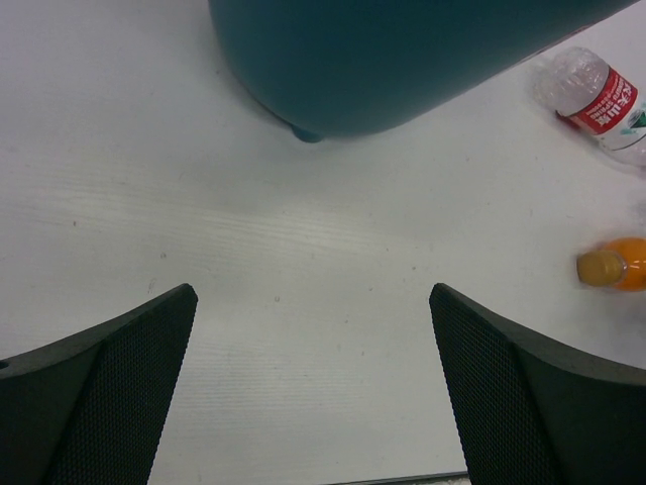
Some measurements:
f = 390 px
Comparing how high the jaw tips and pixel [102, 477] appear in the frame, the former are higher.
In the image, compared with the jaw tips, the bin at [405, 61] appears higher.
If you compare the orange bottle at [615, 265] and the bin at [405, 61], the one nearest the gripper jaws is the bin.
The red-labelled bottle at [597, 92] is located 17.3 inches from the end effector's fingertips.
